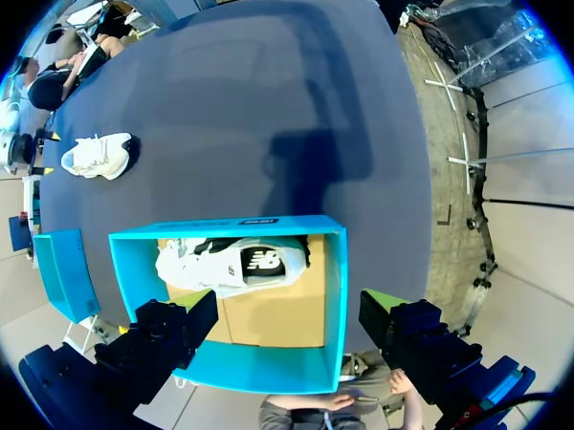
1. The spot at pixel column 407, row 195 and the spot at pixel column 287, row 272: which is further from the camera?
spot at pixel column 407, row 195
2. 20 in — is the spot at pixel column 312, row 263 closer than that to the camera? True or false?
true
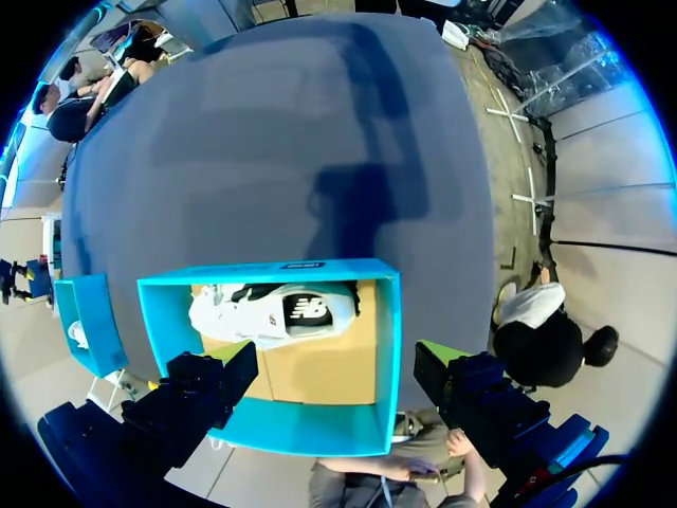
3. The spot at pixel column 363, row 376 and the spot at pixel column 167, row 280: which is further from the camera?
spot at pixel column 363, row 376
4. 7.6 in — is the spot at pixel column 353, row 425 closer than that to the camera? True or false?
false
